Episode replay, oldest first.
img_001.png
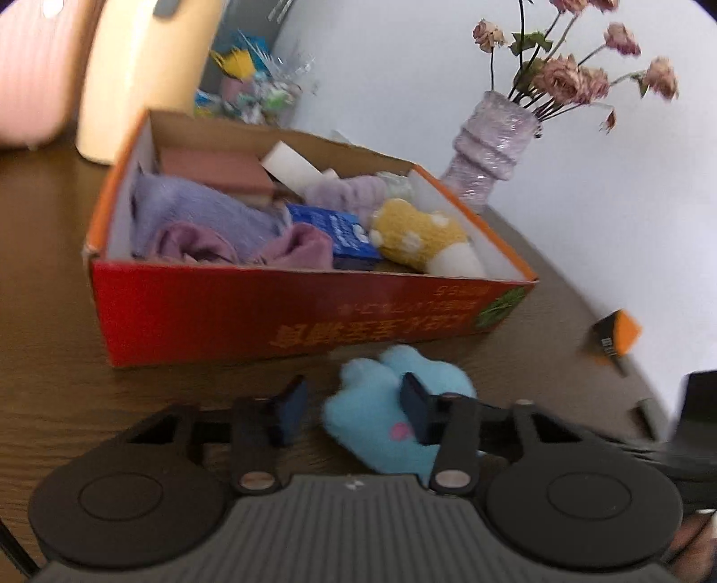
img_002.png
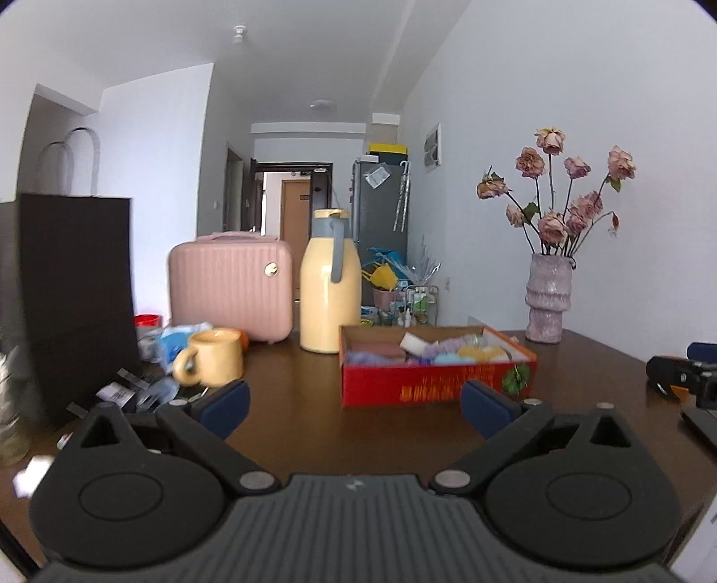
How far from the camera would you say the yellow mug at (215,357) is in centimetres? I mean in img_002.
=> 52.4 cm.
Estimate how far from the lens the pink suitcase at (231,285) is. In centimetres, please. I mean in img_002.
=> 72.4 cm.
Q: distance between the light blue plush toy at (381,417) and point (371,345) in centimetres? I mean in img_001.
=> 8.1 cm.
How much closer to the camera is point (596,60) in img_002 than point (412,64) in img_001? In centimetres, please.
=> 37.7 cm.
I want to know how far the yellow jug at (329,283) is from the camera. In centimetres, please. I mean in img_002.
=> 70.4 cm.
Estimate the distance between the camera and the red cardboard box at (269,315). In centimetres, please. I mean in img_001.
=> 15.6 cm.
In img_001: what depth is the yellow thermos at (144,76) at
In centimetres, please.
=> 21.4 cm.
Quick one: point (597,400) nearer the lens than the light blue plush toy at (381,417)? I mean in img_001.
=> No.
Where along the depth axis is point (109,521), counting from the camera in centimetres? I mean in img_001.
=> 3.6 cm.
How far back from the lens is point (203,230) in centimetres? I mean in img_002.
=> 289.5 cm.
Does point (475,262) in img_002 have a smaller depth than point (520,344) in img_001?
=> No.
